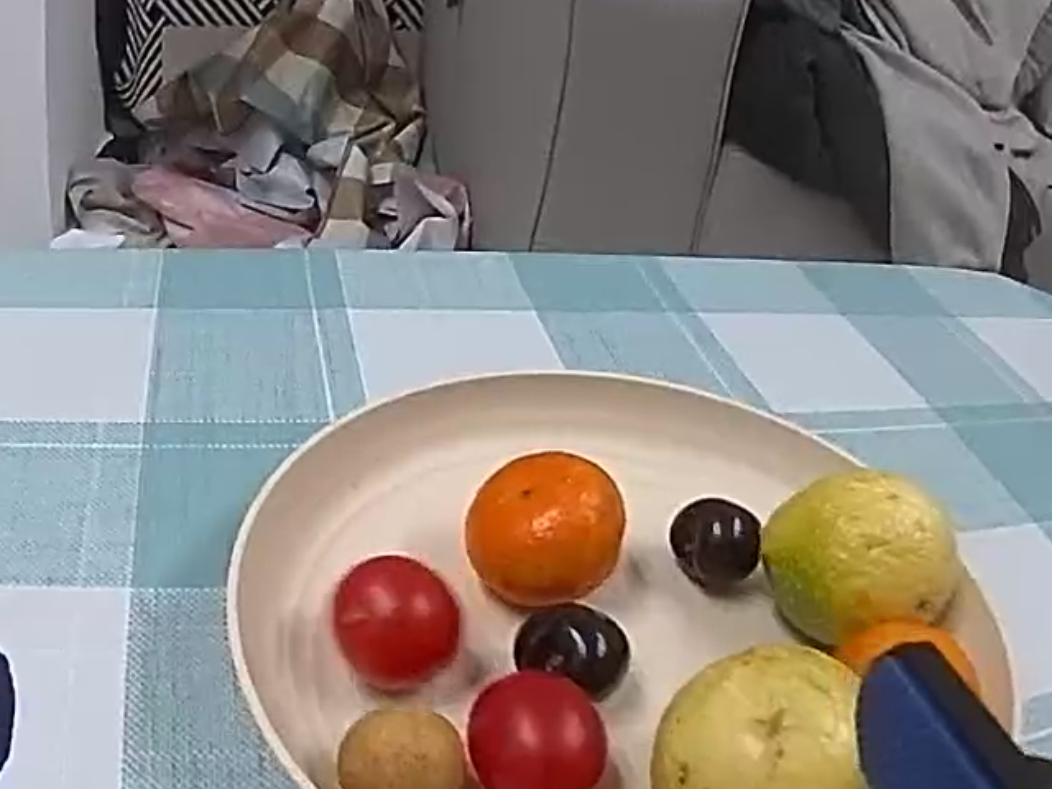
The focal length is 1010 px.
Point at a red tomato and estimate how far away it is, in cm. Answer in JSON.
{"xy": [390, 605], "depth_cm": 21.4}
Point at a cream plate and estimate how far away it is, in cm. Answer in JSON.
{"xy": [390, 479], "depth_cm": 28.7}
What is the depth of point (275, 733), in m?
0.184
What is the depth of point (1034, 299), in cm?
48.9
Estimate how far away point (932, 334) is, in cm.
43.6
